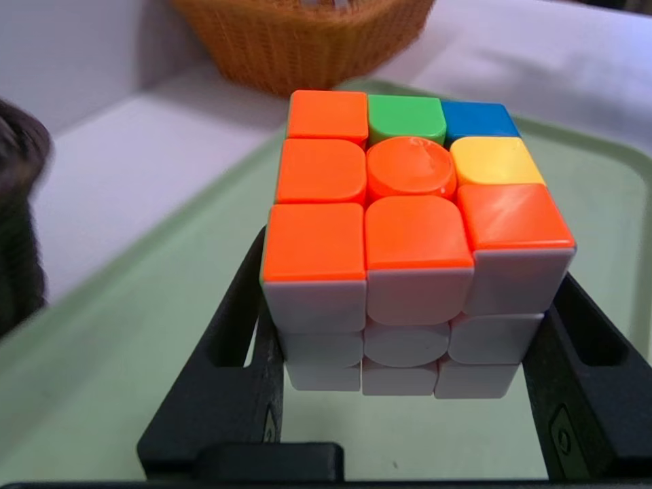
Q: Which is the more faraway one, the point at (320,329) or the point at (172,187)?
A: The point at (172,187).
Q: From the camera, how far is the point at (149,399)? Give it in inches.
A: About 7.9 in.
Q: I'd like the distance from the camera to the point at (89,53). Give it in inches.
A: About 14.4 in.
Q: In this picture, how far from the camera is the point at (630,301)? Give it in inches.
A: About 9.0 in.
Q: Please tell me the depth of the point at (24,150) as seen from the camera. Give it in inches.
A: About 6.9 in.
Q: Measure the point at (7,238) to the point at (149,399), straight line. Give it in inches.
A: About 3.5 in.
Q: What's the length of the vector from the point at (172,187) to the point at (630,301)? Give it in inches.
A: About 11.6 in.
